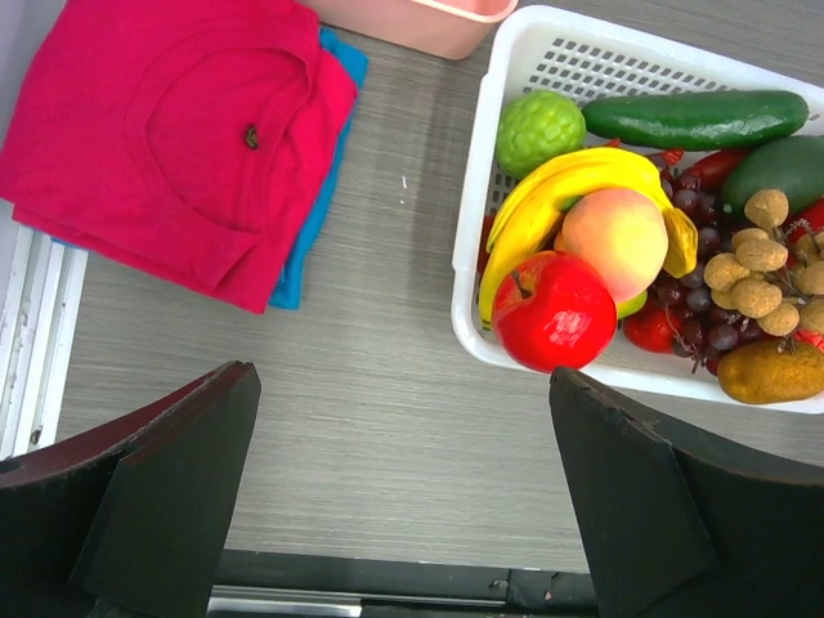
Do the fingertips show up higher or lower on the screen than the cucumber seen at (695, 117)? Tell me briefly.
The fingertips are lower in the shot.
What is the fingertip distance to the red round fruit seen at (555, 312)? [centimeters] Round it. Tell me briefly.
17 cm.
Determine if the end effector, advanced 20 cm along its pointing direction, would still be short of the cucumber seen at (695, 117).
Yes.
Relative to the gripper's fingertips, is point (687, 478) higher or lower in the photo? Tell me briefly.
Point (687, 478) is lower in the photo.
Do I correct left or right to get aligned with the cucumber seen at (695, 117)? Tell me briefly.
Right for the cucumber seen at (695, 117).
